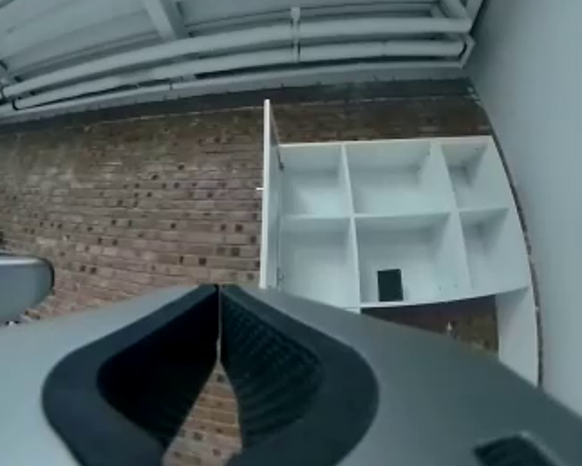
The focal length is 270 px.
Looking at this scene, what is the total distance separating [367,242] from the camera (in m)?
1.246

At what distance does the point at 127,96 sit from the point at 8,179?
126.1 cm

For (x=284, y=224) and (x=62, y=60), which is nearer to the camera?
(x=284, y=224)

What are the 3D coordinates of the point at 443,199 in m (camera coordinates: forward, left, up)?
(1.062, -0.607, 0.106)

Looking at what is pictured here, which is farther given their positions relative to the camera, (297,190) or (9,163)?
(9,163)

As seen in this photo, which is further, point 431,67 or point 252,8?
point 431,67

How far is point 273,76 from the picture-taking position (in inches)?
55.74

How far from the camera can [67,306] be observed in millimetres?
1240

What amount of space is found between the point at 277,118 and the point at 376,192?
2.302 feet

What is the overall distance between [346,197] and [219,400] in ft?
3.516

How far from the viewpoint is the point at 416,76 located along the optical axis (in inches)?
59.85

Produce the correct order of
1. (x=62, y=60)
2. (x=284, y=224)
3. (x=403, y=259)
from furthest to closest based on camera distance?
(x=62, y=60)
(x=403, y=259)
(x=284, y=224)

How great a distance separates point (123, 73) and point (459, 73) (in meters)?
2.232

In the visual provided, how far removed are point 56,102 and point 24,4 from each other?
31.20 inches

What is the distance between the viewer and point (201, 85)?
1.538 meters

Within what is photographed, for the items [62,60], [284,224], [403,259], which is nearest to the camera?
[284,224]

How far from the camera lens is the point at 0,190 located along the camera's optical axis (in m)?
1.429

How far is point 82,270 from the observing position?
4.231 feet

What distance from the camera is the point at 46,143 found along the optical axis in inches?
59.96

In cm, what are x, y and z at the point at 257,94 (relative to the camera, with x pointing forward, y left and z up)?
(154.9, 18.6, 85.6)

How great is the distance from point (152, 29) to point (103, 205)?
1.237 m

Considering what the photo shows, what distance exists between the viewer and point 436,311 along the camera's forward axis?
122.5 cm

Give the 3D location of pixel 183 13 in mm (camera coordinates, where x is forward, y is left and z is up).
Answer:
(1244, 629, 1355)
